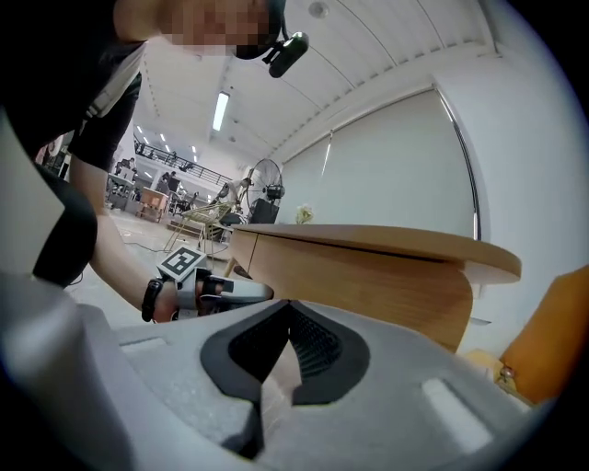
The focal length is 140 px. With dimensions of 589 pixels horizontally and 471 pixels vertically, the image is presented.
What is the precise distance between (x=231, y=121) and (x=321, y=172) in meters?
2.269

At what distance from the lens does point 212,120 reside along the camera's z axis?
228.9cm

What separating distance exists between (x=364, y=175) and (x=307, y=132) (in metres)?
1.707

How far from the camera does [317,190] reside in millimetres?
2044

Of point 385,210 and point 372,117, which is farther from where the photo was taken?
point 372,117

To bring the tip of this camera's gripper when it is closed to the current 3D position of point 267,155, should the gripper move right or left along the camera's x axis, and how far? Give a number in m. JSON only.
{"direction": "left", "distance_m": 0.679}

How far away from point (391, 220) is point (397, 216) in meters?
0.058

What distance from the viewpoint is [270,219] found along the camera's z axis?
178.7 cm

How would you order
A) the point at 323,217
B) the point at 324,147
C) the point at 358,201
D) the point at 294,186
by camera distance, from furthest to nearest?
1. the point at 294,186
2. the point at 324,147
3. the point at 323,217
4. the point at 358,201

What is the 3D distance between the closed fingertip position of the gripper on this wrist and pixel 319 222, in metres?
1.756

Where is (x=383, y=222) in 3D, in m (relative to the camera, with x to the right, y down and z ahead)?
(0.811, -0.110, 1.139)

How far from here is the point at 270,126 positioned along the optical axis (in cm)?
237.6

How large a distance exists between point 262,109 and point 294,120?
0.631m

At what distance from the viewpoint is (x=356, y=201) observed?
4.709 feet

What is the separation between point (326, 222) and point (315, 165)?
1193 mm

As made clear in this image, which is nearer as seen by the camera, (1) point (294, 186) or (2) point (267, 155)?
(1) point (294, 186)

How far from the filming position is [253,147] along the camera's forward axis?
3031 millimetres

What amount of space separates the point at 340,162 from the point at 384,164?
2.228ft

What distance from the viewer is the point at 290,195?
2638 mm

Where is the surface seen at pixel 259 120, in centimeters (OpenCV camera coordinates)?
(-69.3, -225.4, 224.3)

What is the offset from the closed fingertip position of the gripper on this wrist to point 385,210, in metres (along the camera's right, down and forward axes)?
(0.854, -0.278, 1.046)

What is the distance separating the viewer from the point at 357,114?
1.540m

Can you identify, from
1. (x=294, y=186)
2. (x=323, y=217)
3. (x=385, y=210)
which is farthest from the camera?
(x=294, y=186)

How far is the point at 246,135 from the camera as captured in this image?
268.3cm

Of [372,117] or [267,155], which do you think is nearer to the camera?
[372,117]

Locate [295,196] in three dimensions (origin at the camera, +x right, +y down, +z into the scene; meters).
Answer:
(0.030, -0.690, 2.475)
